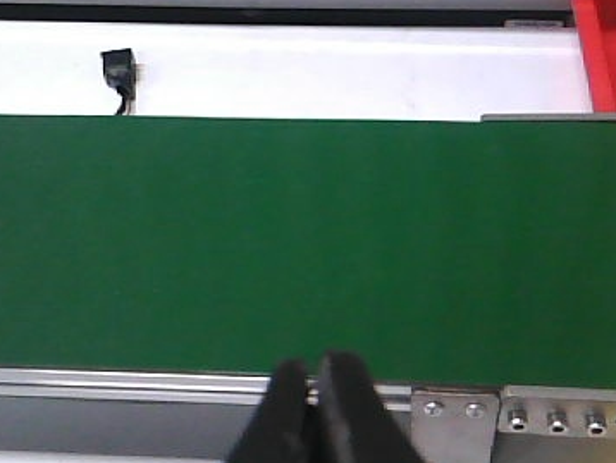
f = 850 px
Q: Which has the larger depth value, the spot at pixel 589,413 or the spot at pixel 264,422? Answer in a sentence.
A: The spot at pixel 589,413 is further.
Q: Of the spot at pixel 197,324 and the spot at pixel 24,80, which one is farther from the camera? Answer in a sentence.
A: The spot at pixel 24,80 lies farther out.
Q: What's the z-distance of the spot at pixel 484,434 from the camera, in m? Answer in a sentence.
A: It's about 0.337 metres away.
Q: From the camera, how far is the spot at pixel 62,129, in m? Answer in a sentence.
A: It's about 0.428 metres away.
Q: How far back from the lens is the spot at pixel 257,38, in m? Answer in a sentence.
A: The camera is 0.587 metres from the spot at pixel 257,38.
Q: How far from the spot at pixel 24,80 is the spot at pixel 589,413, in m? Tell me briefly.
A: approx 0.428 metres
